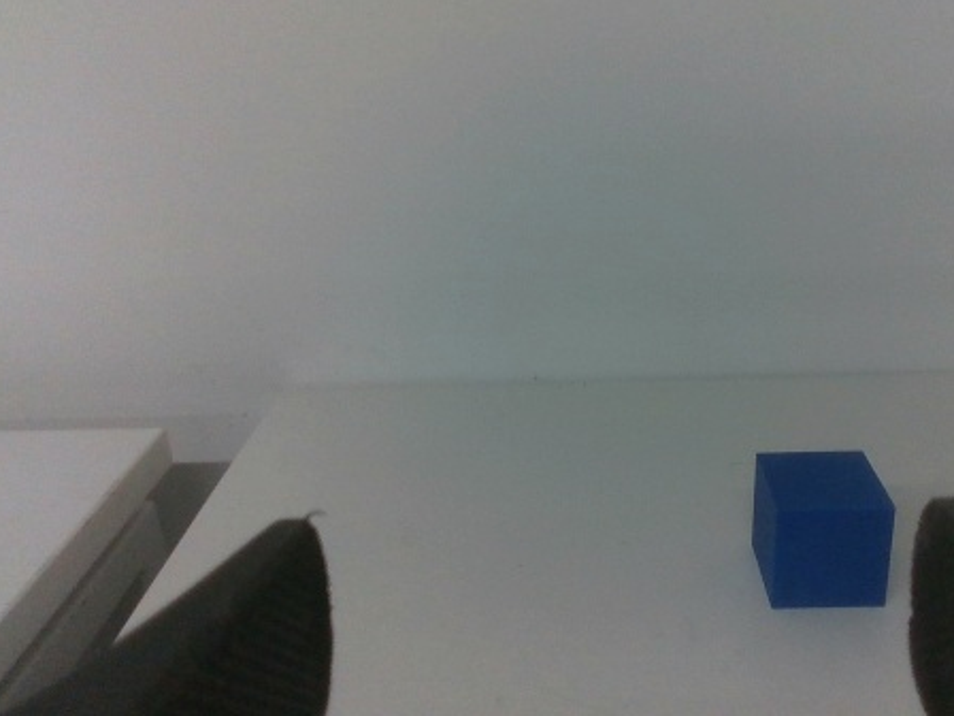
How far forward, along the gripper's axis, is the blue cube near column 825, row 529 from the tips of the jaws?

25.5 centimetres

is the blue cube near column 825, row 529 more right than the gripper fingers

Yes

